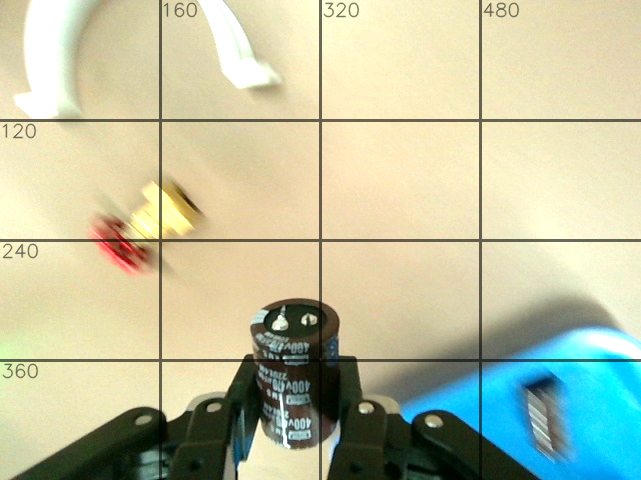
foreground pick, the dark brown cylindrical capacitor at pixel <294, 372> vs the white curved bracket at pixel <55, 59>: the dark brown cylindrical capacitor
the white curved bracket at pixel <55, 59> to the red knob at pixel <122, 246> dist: 14.8cm
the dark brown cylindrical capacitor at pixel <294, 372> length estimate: 5.3cm
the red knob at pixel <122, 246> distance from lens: 31.1cm
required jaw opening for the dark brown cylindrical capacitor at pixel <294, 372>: 2.9cm
